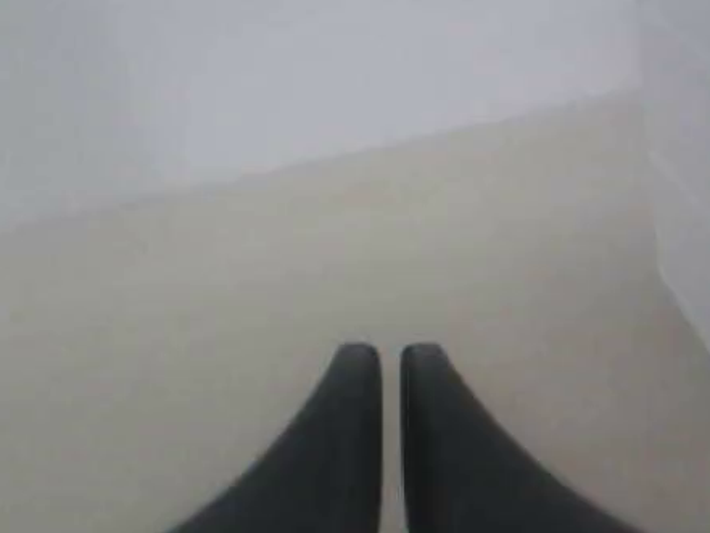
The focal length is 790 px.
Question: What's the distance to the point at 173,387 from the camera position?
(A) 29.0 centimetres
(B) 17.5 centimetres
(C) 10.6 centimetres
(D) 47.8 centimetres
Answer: D

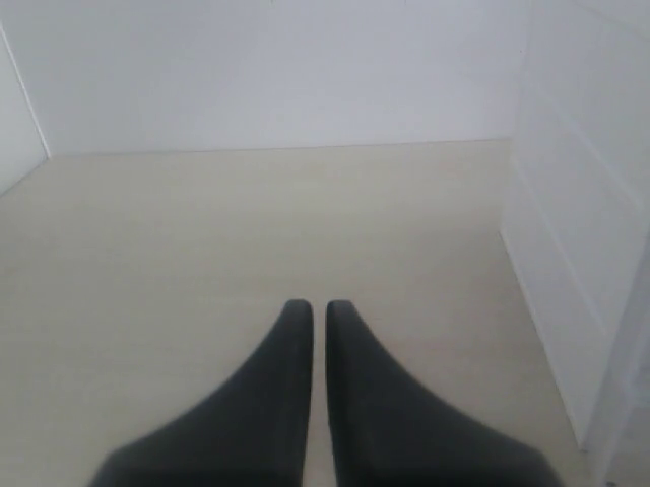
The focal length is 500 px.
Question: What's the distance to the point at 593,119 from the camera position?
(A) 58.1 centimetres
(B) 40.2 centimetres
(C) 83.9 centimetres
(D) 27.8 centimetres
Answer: D

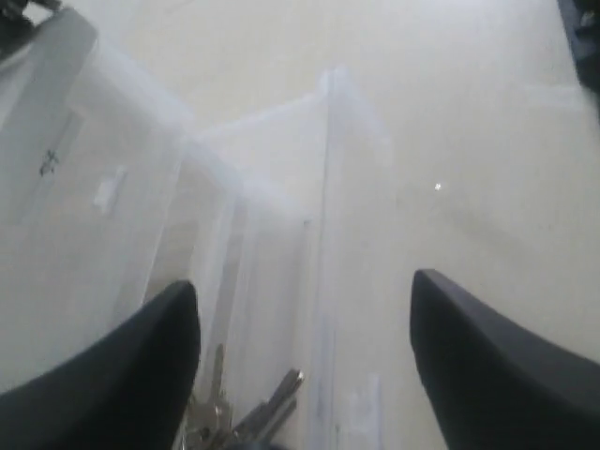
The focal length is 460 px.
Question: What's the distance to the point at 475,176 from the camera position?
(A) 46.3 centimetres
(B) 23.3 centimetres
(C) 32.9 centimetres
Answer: C

